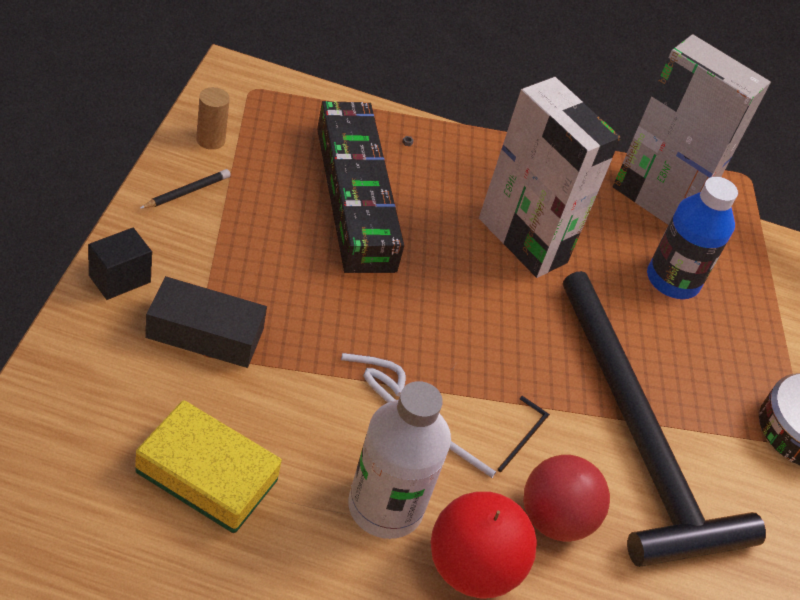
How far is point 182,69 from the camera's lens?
7.545 ft

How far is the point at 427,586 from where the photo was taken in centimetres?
90.7

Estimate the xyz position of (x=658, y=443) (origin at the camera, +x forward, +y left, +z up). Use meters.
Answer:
(1.002, -0.214, -0.119)

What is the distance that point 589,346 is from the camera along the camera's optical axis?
1093mm

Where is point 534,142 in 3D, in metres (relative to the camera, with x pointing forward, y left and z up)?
(1.067, -0.118, 0.139)

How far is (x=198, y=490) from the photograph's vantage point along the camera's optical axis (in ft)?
2.93

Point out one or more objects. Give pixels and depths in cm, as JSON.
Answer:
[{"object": "hammer", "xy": [656, 453], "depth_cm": 99.7}]

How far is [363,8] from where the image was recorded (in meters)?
2.53

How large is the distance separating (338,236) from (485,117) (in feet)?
4.29

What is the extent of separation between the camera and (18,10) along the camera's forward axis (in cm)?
232.4

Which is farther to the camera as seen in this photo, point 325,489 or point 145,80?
point 145,80

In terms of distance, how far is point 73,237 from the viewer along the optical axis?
6.487 ft

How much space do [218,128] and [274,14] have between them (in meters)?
1.38

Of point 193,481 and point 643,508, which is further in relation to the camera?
point 643,508

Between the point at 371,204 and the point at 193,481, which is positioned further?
the point at 371,204

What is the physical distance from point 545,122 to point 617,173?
236mm

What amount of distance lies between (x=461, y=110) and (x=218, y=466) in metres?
1.57

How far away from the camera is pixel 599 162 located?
1.05 m
